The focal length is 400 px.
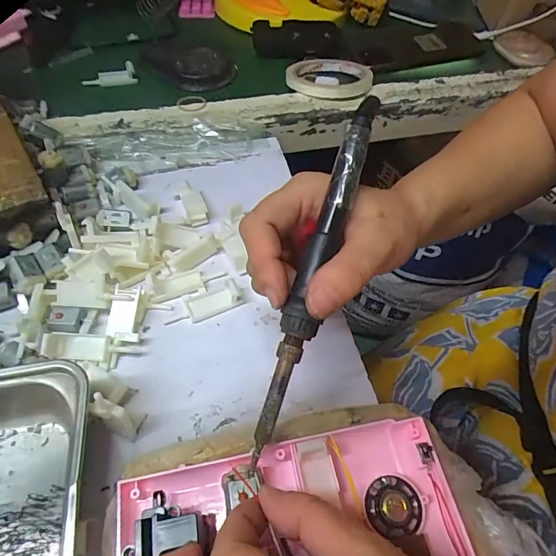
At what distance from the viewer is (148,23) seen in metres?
0.508

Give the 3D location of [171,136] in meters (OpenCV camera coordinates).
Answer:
(-0.105, -0.140, 0.394)

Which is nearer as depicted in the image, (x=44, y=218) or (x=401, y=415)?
(x=401, y=415)

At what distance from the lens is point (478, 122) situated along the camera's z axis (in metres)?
0.339

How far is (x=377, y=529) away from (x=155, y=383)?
16.0cm

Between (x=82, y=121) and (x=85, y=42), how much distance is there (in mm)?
156

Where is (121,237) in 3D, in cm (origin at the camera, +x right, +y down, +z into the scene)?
(-12.2, -3.2, 31.1)

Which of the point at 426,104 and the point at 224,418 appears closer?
the point at 224,418

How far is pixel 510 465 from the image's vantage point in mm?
286

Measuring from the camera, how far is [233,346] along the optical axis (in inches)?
11.27

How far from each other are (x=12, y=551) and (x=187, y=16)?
628 mm

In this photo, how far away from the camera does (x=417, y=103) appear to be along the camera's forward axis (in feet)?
1.472

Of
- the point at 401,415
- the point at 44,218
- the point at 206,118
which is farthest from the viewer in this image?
the point at 206,118

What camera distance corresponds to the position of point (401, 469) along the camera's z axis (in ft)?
0.706

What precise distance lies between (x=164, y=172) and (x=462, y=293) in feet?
1.959

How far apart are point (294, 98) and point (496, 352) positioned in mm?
327

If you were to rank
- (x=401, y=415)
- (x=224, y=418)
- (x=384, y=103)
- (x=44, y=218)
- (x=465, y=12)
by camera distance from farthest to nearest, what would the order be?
(x=465, y=12) > (x=384, y=103) > (x=44, y=218) > (x=224, y=418) > (x=401, y=415)

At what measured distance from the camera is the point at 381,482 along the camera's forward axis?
20.7cm

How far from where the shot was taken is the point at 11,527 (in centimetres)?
21.2

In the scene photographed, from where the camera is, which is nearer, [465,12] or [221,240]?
[221,240]

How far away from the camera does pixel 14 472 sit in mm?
227

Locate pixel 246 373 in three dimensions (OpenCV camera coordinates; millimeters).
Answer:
(-22, 66, 276)

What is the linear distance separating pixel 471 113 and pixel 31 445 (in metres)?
0.543
